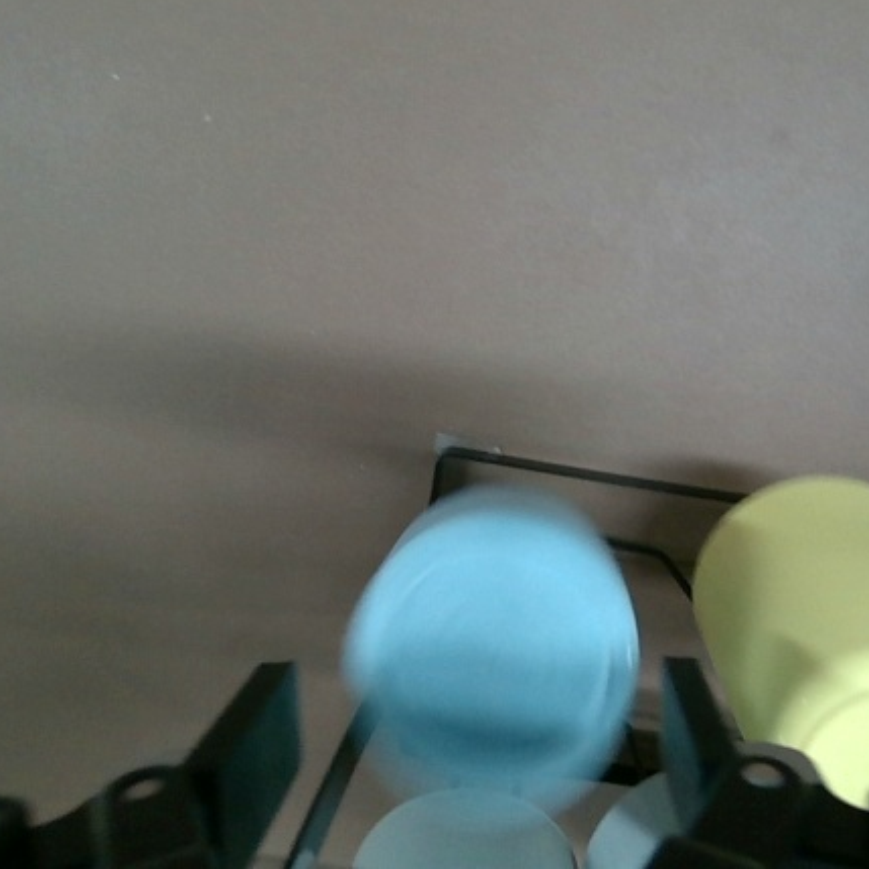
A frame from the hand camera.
please estimate depth for the light blue cup at (491, 645)
Answer in a sentence.
That's 189 mm.
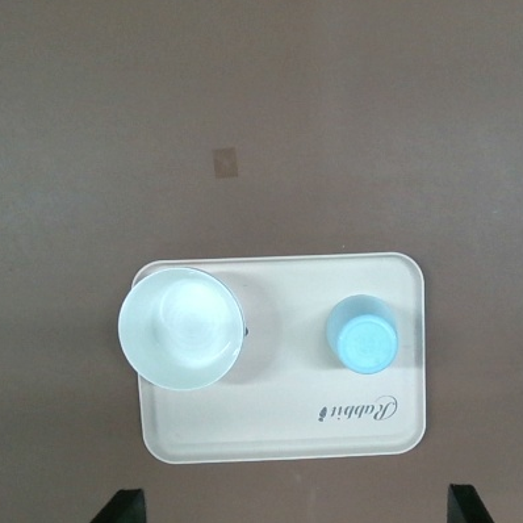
please estimate depth for the light blue cup at (360, 322)
Answer in a sentence.
That's 432 mm.
